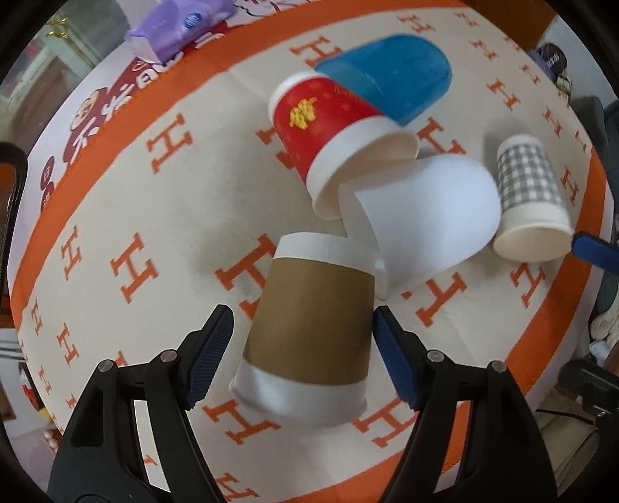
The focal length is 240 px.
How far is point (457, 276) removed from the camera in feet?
0.508

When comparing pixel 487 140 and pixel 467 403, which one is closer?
pixel 467 403

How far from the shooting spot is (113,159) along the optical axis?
19.0 centimetres

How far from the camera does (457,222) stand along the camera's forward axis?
0.107 m

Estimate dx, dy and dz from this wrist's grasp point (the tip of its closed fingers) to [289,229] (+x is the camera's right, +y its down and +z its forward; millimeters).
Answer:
(-9, -45, 37)

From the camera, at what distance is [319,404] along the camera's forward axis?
86 mm

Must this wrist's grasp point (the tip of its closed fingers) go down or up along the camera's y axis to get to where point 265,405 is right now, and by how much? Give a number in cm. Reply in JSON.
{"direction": "down", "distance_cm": 3.8}

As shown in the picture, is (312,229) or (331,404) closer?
(331,404)

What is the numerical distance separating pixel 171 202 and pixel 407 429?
0.276 m

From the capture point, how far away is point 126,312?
0.164 metres

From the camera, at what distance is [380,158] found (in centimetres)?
11.2

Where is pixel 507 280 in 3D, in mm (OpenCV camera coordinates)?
(179, 33, 150)

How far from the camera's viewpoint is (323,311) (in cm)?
10.0

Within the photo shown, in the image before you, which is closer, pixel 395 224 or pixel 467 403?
pixel 395 224

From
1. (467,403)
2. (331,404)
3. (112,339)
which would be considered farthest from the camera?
(112,339)

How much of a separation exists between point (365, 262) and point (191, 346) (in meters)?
0.087

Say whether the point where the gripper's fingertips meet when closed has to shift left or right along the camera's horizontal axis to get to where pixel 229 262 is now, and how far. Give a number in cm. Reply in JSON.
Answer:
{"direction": "left", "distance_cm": 5.3}

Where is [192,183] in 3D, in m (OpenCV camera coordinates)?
(-0.092, -0.050, 0.177)

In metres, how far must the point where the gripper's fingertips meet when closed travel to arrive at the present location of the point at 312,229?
0.058

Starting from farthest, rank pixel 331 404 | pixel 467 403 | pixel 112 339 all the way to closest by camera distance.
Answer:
pixel 112 339, pixel 467 403, pixel 331 404

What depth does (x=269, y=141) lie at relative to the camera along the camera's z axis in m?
0.179

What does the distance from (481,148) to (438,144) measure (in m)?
0.053

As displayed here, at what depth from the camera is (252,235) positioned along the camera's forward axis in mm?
168

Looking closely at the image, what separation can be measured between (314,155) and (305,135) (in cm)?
1.5

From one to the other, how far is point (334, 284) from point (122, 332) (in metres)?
0.202

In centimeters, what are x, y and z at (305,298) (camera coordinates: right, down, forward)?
(0.1, 2.4, 10.3)

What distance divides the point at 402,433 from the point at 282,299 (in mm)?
164
